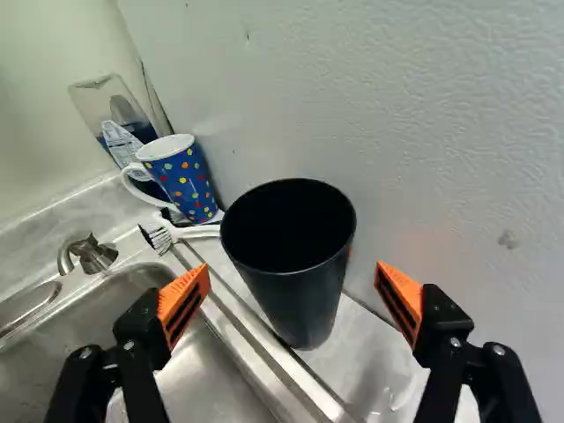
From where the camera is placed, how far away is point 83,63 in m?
0.313

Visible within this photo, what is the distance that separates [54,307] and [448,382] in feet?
1.534

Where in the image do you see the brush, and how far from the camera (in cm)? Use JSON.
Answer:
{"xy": [195, 232], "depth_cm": 35.1}

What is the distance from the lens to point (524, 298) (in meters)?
0.119

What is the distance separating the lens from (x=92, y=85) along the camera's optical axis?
11.64 inches

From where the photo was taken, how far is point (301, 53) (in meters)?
0.135

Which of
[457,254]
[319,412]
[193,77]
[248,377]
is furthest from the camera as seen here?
[193,77]

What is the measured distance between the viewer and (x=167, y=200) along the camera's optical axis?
1.282 ft

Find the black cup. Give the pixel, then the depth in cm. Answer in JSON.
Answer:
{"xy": [296, 282], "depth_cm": 11.2}

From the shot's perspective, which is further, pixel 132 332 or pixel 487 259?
pixel 487 259

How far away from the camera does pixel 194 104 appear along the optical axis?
27.8 cm

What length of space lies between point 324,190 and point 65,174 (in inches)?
18.34

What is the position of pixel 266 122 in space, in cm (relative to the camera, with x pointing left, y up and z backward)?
(2.3, 9.3, -19.7)

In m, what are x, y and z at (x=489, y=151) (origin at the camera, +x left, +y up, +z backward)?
(-0.093, 0.033, -0.096)

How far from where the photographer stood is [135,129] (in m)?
0.332

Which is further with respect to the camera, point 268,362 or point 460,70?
point 268,362

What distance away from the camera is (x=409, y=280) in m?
0.140

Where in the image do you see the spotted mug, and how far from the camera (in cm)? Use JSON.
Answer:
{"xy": [187, 183], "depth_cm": 33.4}

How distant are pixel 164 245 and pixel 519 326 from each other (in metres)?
0.413

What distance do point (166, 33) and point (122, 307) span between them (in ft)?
1.324
